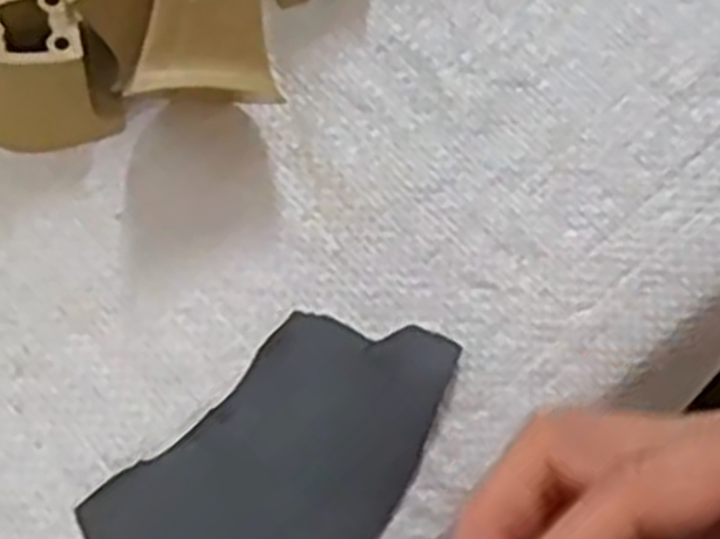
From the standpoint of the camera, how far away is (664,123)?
34.6 centimetres

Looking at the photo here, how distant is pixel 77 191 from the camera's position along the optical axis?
0.349 meters

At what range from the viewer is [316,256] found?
0.337m

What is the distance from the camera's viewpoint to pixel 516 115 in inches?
13.75

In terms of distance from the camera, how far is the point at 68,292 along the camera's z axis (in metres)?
0.338

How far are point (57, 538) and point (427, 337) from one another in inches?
4.69

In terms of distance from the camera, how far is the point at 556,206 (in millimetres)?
338

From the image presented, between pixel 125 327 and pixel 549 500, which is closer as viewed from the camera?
pixel 549 500

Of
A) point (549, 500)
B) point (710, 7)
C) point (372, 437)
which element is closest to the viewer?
point (549, 500)

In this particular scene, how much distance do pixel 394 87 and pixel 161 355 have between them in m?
0.113

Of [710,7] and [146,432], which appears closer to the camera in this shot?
[146,432]

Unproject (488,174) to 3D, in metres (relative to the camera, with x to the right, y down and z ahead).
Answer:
(0.040, -0.029, 0.342)

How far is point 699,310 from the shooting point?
328 mm

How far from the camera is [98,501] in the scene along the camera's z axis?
0.314 m

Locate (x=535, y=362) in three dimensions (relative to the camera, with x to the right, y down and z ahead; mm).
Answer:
(51, 27, 322)

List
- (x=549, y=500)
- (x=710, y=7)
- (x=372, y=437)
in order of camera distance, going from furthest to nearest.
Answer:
(x=710, y=7), (x=372, y=437), (x=549, y=500)

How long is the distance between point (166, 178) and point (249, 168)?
0.026 metres

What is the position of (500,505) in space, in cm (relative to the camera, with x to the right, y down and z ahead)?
(3.1, 5.3, 24.6)

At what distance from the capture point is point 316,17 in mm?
365

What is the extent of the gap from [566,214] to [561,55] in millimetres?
56

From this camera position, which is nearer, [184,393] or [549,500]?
[549,500]

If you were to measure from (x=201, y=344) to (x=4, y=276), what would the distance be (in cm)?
6.6
